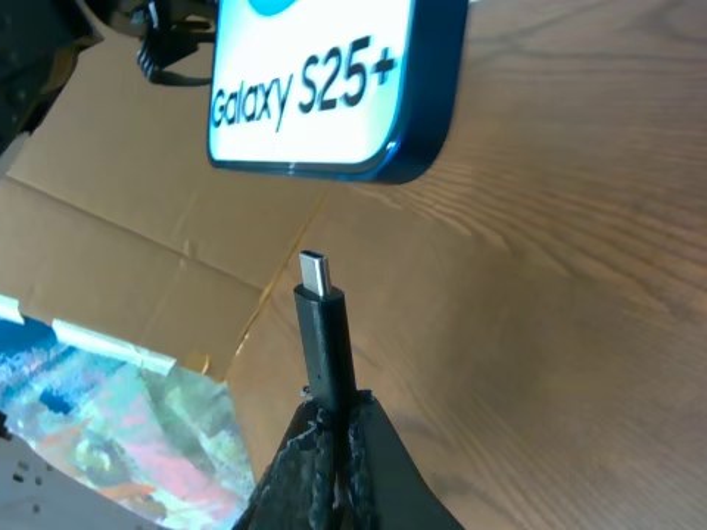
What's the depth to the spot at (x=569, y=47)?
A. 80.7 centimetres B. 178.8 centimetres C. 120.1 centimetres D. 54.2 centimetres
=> D
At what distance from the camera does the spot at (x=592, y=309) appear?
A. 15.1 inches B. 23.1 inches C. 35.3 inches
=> A
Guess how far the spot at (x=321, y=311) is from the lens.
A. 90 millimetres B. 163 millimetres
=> A
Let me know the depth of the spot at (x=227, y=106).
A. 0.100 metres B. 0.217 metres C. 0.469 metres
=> A
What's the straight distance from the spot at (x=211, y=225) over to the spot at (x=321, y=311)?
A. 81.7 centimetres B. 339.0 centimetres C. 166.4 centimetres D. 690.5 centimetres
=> A
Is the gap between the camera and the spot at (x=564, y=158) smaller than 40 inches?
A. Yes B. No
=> A
